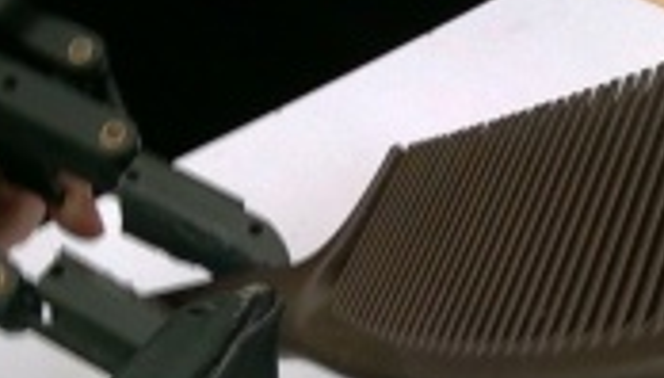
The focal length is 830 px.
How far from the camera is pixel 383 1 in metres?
1.212

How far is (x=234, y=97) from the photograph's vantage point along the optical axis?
1.182 metres

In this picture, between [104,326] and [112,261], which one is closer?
[104,326]

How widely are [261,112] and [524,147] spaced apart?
43.28 inches

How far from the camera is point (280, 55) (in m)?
1.184

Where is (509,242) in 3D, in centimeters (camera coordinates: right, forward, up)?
(2.4, 11.2, -0.7)

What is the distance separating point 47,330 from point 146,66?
0.990m

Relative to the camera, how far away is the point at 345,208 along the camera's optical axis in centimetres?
48.5

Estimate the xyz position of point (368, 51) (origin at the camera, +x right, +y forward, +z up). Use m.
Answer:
(0.057, 1.235, 0.197)

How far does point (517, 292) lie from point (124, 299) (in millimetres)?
86

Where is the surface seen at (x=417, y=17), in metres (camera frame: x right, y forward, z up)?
(0.130, 1.242, 0.250)

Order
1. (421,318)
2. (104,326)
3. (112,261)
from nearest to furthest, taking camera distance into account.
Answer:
(421,318) < (104,326) < (112,261)

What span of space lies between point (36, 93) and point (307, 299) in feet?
0.255

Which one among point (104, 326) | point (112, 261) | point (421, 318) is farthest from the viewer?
point (112, 261)

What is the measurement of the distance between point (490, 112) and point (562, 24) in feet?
0.337

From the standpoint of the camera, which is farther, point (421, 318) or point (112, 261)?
point (112, 261)

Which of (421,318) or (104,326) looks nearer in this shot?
(421,318)

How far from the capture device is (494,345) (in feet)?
0.333

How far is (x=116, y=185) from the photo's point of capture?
0.603 ft

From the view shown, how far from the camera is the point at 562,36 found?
1.818 feet

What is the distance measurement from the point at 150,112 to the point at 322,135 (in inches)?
25.56

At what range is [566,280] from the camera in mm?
99

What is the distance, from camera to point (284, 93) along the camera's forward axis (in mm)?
1212
